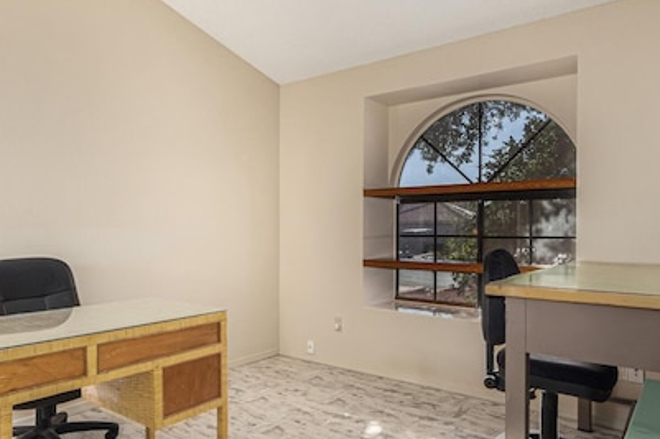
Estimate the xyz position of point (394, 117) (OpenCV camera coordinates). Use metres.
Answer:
(0.53, -0.86, 4.11)

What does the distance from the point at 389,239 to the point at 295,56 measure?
1.69 m

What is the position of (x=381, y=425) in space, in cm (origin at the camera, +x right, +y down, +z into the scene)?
(29, 120, 282)

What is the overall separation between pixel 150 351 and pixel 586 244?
242 centimetres

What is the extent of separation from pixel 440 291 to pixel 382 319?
532 millimetres

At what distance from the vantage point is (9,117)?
270 cm

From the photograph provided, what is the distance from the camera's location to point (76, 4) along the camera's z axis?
3.02 m

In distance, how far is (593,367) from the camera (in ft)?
6.52

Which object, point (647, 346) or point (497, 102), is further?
point (497, 102)

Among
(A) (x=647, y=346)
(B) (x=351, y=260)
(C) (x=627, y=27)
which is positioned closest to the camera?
(A) (x=647, y=346)

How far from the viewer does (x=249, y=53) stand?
3979mm

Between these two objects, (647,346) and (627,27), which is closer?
(647,346)

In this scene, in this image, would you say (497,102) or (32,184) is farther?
(497,102)

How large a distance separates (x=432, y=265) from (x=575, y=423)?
129cm

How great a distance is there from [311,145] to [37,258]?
2.32 meters

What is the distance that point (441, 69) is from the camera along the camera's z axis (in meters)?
3.43

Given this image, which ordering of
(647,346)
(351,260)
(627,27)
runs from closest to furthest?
1. (647,346)
2. (627,27)
3. (351,260)

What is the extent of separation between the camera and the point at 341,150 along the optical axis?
396 cm

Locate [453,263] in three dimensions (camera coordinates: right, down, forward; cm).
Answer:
(86, 31, 343)

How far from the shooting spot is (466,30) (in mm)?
3226

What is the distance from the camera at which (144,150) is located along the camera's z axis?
3.37 metres

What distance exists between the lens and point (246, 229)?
13.4 feet

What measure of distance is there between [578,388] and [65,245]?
2862mm
